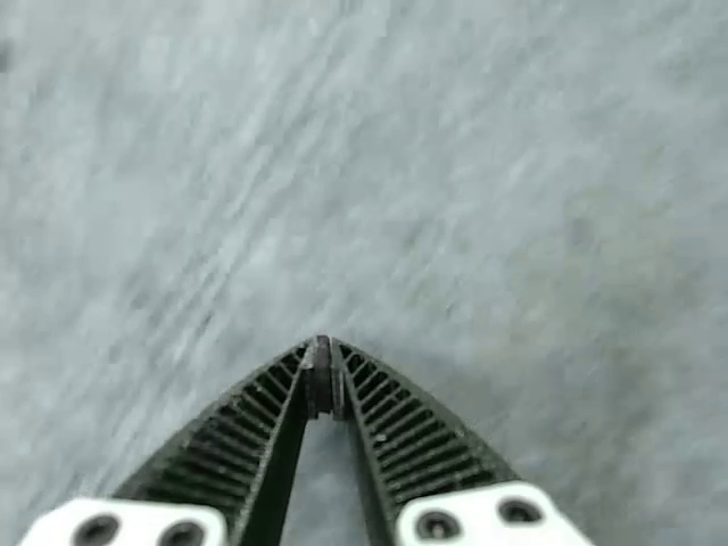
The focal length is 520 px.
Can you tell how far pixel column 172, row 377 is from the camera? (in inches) 5.4
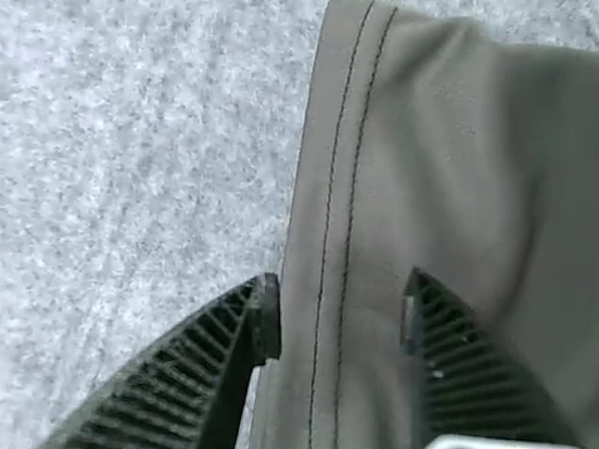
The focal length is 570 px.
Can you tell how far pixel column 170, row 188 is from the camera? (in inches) 6.4
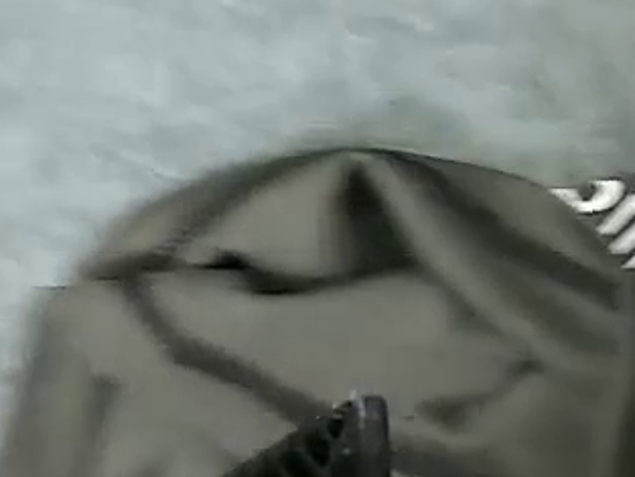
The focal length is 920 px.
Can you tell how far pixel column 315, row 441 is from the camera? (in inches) 4.7
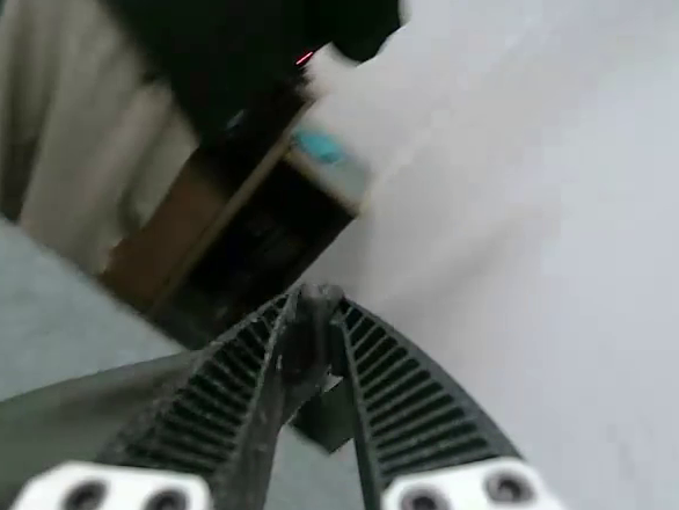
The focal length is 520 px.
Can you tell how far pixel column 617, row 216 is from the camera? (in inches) 40.8
